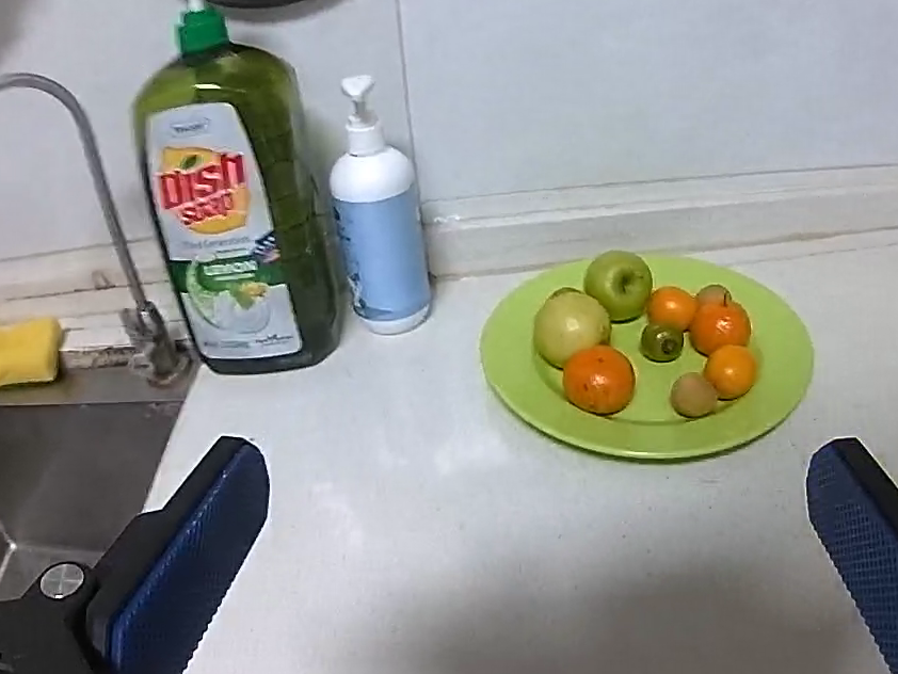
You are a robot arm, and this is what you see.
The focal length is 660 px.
Q: Suppose the small green fruit at [663, 343] is moved to where the white pump bottle at [378, 226] now sits. Which way does it go in the image, left or right? Format: JSON
A: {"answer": "left"}
Q: In photo terms, if a rope tied to the lime green plate at [775, 386] is pulled leftwards, does the lime green plate at [775, 386] move away from the centre or toward the centre? Format: JSON
A: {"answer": "toward the centre"}
Q: Using clock directions with 12 straight ahead, is the small green fruit at [663, 343] nearer 9 o'clock or 3 o'clock for someone behind the camera facing the same way? Format: JSON
A: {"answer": "3 o'clock"}
Q: Reading the photo row by row from the top, which of the yellow sponge or the white pump bottle at [378, 226] would you reach first? Format: JSON
A: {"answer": "the white pump bottle"}
Q: In this photo, which way should my eyes move to go from the yellow sponge to the white pump bottle at [378, 226], right or left? Format: JSON
A: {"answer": "right"}
Q: To slide the green apple at [618, 283] away from the green dish soap bottle at [239, 215], which way should I push it, left or right, from the camera's view? Format: JSON
A: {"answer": "right"}
